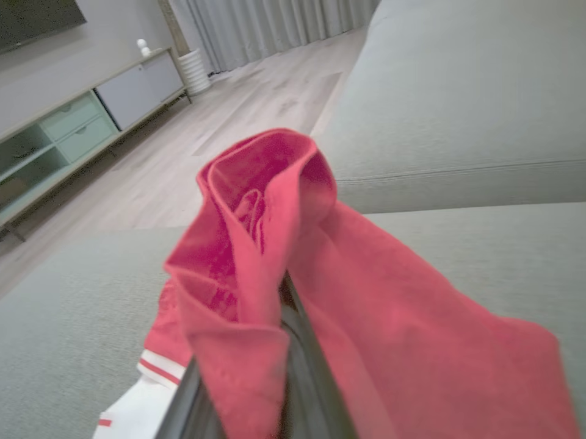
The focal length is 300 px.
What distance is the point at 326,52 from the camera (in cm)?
266.8

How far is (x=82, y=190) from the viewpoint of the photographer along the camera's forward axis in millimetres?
1830

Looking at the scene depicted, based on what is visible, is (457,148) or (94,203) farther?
(94,203)

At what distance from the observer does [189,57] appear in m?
2.85

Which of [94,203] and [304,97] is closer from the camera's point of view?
[94,203]

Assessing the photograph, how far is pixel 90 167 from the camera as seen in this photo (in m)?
2.20

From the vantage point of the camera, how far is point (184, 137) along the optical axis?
6.682 ft

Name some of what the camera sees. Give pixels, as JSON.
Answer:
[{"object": "red cloth", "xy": [296, 273]}]

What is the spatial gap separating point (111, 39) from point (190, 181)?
6.224ft

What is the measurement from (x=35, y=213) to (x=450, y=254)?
239.0cm

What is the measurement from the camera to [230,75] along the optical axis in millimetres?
3302

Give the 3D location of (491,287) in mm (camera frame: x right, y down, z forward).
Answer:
(128, 45, 207)

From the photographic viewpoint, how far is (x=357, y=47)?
2.44 metres

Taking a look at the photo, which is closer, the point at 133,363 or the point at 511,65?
the point at 133,363

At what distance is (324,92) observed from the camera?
186.3 cm

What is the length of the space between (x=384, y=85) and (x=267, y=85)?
6.611 feet

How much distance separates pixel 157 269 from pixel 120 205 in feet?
4.49

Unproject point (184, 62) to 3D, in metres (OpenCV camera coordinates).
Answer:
(-1.028, -1.483, 2.833)
